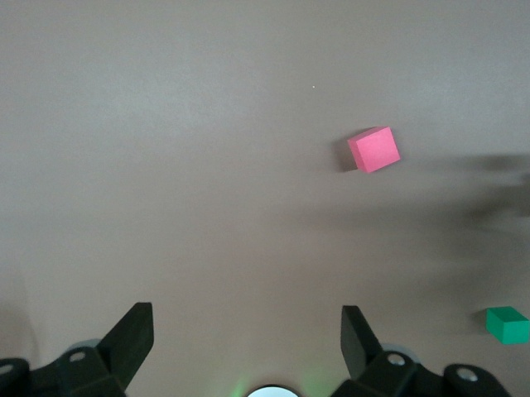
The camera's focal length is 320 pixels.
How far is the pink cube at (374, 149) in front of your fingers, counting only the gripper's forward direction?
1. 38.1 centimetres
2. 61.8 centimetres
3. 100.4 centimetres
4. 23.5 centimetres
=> 1. 38.1 centimetres
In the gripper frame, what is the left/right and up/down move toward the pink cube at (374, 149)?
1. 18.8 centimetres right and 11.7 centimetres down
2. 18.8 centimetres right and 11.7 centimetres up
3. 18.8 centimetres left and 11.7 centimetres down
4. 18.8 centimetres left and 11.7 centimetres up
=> 2. 18.8 centimetres right and 11.7 centimetres up
